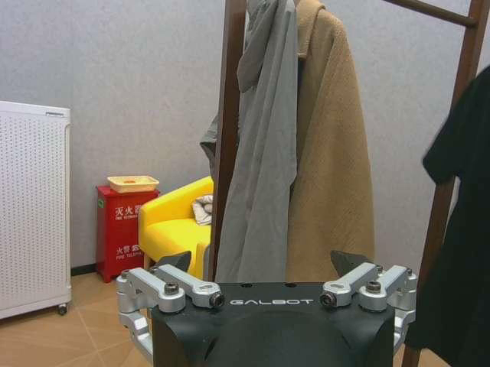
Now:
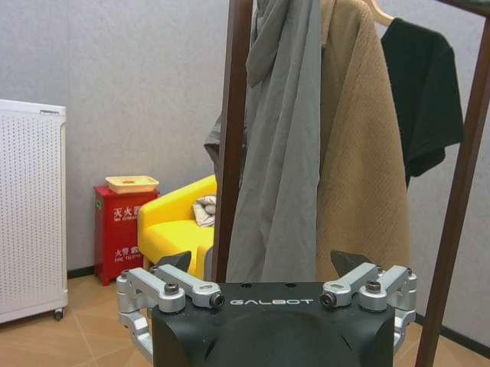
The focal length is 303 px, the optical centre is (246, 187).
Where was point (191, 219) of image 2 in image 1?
[191, 218]
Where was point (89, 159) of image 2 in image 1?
[92, 159]
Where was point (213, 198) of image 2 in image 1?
[211, 197]
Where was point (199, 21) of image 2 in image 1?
[198, 25]
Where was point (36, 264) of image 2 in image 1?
[41, 261]
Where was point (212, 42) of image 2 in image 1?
[211, 45]
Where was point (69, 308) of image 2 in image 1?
[72, 304]
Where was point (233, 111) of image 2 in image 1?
[229, 113]
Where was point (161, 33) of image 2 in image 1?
[161, 37]
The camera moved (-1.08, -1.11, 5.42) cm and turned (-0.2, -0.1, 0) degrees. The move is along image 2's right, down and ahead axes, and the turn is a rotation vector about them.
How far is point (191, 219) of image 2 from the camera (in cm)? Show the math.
In image 1: (191, 218)
Lens distortion: small
Corrected for the turn = (191, 218) rotated by (0.2, 0.1, 0) degrees = (192, 217)
Disparity in y = 217 - 219 = -2 px, too small to triangulate
Depth by eye ~ 202.6 cm
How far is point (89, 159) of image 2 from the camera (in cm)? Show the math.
In image 1: (92, 159)
Lens distortion: small
Corrected for the turn = (92, 159) rotated by (0.2, 0.1, 0) degrees = (93, 158)
Disparity in x = 93 - 89 = 4 px, too small to triangulate
Depth by eye ~ 182.9 cm
